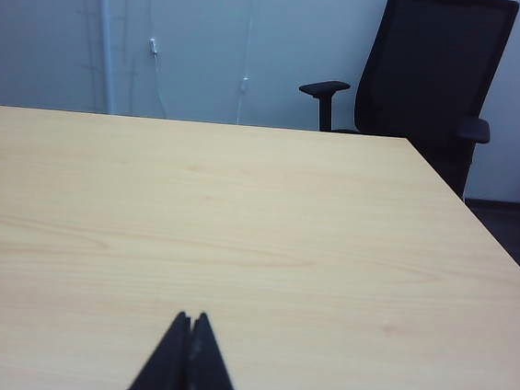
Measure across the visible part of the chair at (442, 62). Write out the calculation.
Real size ~ 43.8 cm
Edge pixels: (373, 47), (493, 74)
Apparent size = sqrt((493 - 373)**2 + (74 - 47)**2) = 123 px
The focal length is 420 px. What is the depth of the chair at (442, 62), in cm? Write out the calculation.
Depth = focal length * real size / apparent size = 420 * 43.8 / 123 = 149.6 cm
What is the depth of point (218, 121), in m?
1.91
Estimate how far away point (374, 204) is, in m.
0.50
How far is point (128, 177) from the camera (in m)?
0.52
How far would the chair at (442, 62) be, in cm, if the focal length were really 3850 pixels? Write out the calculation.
Depth = focal length * real size / apparent size = 3850 * 43.8 / 123 = 1371.0 cm
